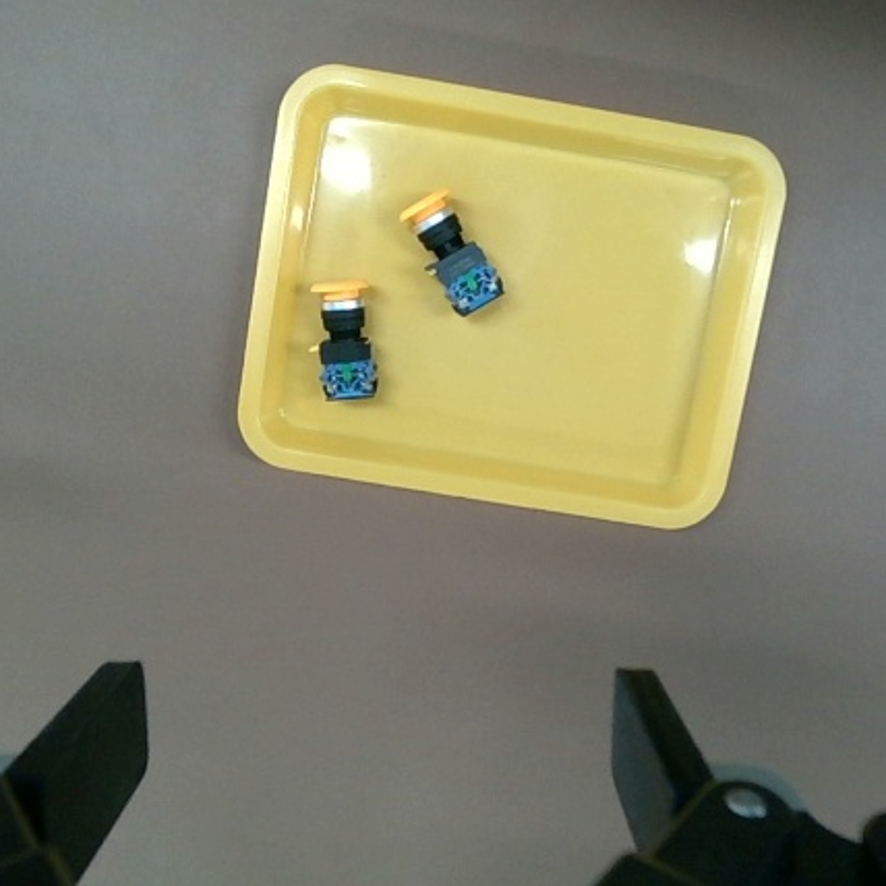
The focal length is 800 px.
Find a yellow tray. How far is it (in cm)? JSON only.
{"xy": [584, 396], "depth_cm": 56.3}
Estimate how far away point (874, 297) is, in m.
0.56
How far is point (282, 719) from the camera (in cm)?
58.8
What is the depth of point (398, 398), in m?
0.56
